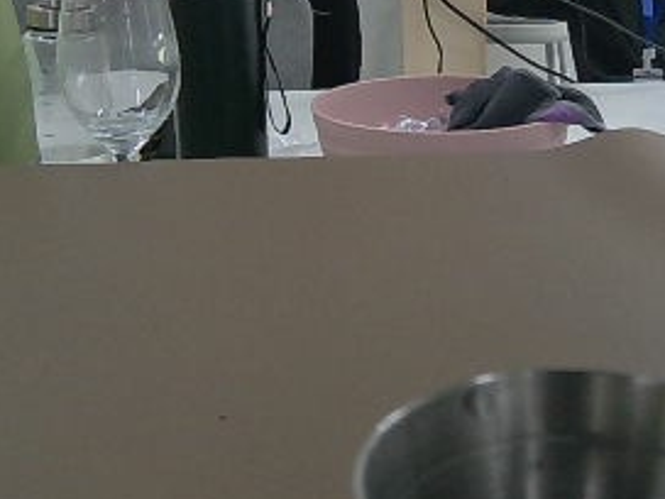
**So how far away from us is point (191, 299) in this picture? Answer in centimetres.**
Looks like 48.2 cm.

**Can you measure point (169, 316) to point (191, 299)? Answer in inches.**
Best guess: 0.7 in.

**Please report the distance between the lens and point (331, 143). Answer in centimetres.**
It's about 80.1 cm away.

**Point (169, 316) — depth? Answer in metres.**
It's about 0.467 m away.

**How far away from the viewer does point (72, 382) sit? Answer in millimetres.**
Roughly 416 mm from the viewpoint.

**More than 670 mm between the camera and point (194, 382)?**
no

